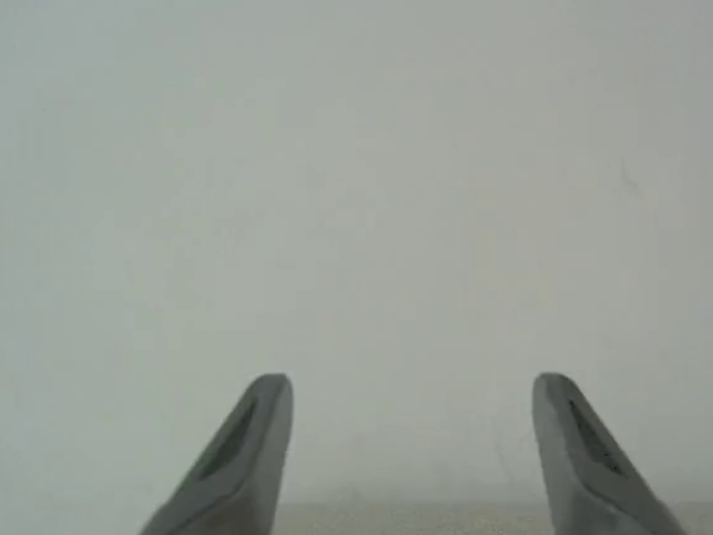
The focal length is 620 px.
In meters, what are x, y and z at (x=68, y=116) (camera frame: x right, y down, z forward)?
(-0.232, -0.122, 0.535)

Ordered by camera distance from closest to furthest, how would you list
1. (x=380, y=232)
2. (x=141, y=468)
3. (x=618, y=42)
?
(x=618, y=42) → (x=380, y=232) → (x=141, y=468)

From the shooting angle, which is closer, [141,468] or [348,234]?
[348,234]

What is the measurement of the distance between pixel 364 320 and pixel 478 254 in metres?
0.111

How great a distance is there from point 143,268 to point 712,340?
0.473m

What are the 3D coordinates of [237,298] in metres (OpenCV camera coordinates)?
(-0.100, 0.027, 0.540)

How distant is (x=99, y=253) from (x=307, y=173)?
206mm

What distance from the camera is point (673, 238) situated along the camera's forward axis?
43.7 centimetres

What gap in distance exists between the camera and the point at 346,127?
1.560 feet

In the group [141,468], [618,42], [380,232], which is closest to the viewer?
[618,42]

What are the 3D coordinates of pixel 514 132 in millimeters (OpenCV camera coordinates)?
(114, -98, 444)

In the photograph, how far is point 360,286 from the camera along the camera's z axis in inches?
19.98

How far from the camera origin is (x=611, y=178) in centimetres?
43.6

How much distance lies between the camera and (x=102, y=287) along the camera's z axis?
0.575m

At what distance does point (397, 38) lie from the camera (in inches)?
17.62

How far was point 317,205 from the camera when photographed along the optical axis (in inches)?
19.60

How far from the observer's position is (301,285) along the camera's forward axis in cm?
52.0

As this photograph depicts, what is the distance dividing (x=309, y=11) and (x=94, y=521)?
0.562 m

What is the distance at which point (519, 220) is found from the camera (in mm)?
460

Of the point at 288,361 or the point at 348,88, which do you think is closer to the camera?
the point at 348,88

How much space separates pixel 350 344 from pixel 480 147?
195 millimetres

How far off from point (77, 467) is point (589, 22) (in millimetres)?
628
